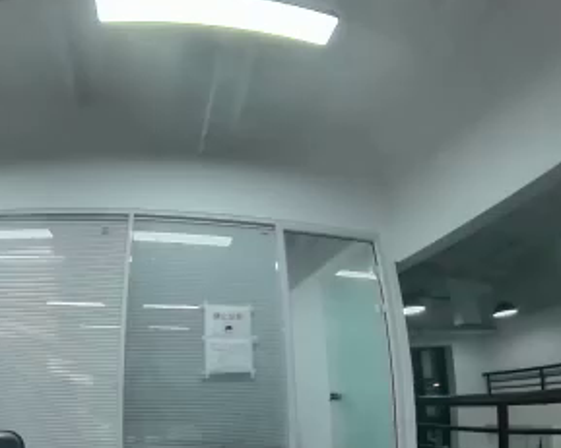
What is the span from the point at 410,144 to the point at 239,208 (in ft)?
5.31

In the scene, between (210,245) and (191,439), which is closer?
(191,439)

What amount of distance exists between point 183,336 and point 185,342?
4.0 cm

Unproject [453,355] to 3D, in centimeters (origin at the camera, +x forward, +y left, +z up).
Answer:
(513.9, -344.1, -227.9)

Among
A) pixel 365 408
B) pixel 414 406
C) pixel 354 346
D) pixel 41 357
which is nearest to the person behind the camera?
pixel 41 357

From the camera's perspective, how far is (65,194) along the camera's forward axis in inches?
73.33

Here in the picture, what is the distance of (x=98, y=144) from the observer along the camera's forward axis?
2155mm

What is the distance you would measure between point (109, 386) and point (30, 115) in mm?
2445

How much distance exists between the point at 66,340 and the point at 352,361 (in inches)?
96.16

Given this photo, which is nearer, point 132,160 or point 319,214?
point 132,160

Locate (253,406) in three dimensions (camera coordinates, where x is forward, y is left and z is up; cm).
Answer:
(162.8, 13.0, -114.2)

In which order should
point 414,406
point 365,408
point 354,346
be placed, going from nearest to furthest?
point 414,406, point 365,408, point 354,346

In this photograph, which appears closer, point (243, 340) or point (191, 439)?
point (191, 439)

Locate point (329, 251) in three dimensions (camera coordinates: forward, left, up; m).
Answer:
(2.746, -0.442, -0.236)

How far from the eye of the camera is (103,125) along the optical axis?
225.1 cm

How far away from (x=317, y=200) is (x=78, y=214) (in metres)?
1.90

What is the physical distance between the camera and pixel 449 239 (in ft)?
7.56

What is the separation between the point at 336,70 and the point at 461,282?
440.7cm

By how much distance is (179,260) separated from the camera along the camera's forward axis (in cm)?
192.2

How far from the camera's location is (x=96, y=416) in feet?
4.03

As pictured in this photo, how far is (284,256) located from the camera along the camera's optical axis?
2.23 m

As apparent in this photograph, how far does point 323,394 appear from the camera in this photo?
2.96m

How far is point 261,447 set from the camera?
151.5cm
